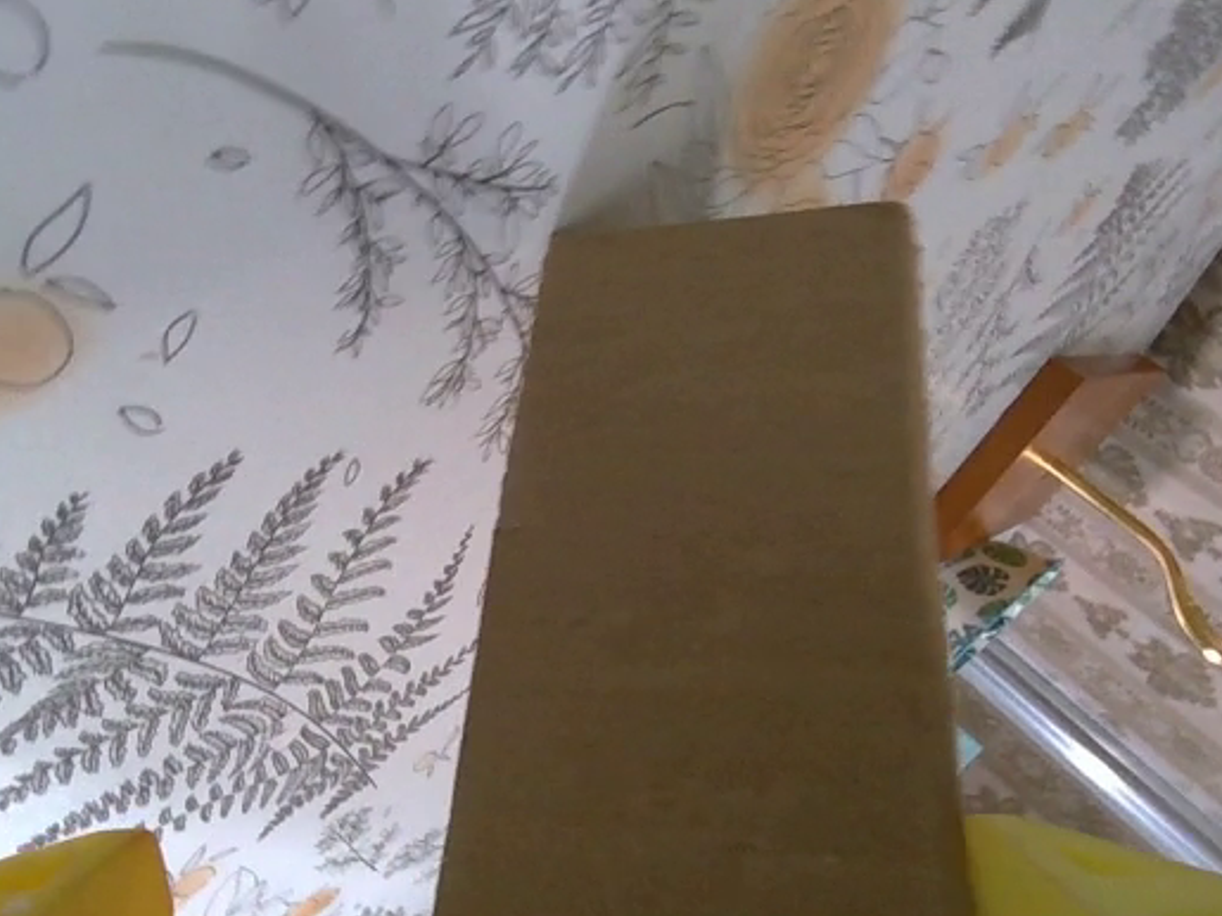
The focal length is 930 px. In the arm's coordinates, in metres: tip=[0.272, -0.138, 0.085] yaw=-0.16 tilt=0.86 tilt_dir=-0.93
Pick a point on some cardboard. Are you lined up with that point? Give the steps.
Cardboard: pixel (705, 874)
Going straight down, the gripper lands at: (555, 868)
Error right in the picture ≈ 0.010 m
Error up in the picture ≈ 0.004 m
Picture right, in the arm's axes = (cos(yaw), sin(yaw)) = (cos(-0.16), sin(-0.16)) = (0.987, -0.159)
Picture up, in the arm's axes = (-sin(yaw), cos(yaw)) = (0.159, 0.987)
Move = error right * picture right + error up * picture up = 0.010 * (0.987, -0.159) + 0.004 * (0.159, 0.987) = (0.011, 0.002) m
Goal = tip + move = (0.272, -0.138) + (0.011, 0.002) = (0.283, -0.136) m
Length of the move = sqrt(0.011^2 + 0.002^2) = 0.011 m
Lined up (within 0.02 m)? 0.011 < 0.02, so yes
